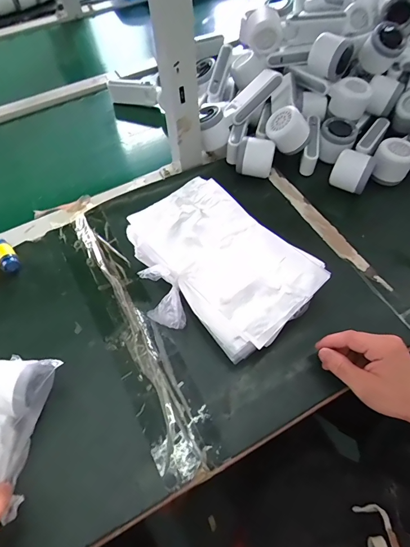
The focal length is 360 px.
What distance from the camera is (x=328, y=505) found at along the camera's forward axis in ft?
1.636

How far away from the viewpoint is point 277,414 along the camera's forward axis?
406mm

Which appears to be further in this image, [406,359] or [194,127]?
[194,127]

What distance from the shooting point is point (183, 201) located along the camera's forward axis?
1.646 ft

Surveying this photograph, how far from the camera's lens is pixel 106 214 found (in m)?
0.552

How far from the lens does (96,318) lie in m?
0.478

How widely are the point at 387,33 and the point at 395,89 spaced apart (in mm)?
96

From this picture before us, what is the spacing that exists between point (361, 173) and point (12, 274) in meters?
0.530

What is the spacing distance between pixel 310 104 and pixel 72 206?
1.433ft

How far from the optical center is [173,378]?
42.8 cm

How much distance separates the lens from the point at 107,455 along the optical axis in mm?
402

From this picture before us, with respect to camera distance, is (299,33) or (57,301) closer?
(57,301)

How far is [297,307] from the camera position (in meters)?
0.431

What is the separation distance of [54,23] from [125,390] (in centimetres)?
99.7

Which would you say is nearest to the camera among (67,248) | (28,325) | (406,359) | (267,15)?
(406,359)

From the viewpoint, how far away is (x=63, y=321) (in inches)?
18.94

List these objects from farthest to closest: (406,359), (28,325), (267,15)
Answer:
(267,15)
(28,325)
(406,359)

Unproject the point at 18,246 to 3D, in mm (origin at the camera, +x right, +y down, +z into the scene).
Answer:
(-280, -40, 539)

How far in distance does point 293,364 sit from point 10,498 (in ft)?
1.100

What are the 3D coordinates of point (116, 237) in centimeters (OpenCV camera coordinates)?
(-13.1, -5.3, 53.1)

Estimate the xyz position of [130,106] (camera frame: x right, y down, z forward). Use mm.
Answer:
(-151, -339, 734)

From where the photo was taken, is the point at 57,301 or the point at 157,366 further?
the point at 57,301

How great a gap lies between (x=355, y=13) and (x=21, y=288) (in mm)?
688
